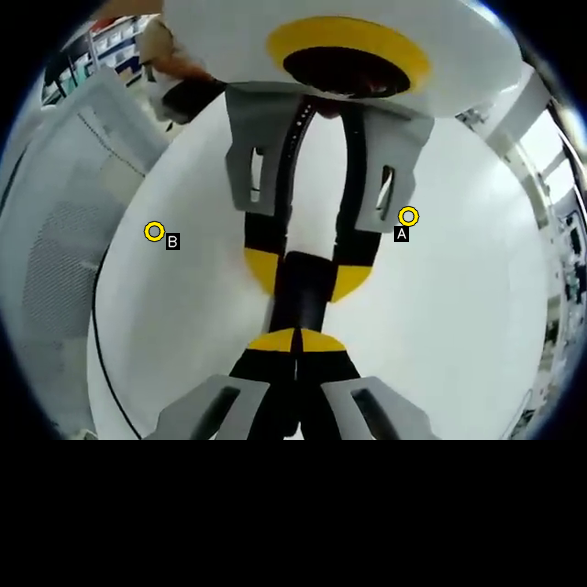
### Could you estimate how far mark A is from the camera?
Approximately 18.8 cm.

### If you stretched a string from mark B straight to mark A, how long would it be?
Approximately 26.4 cm.

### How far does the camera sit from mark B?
Approximately 15.1 cm.

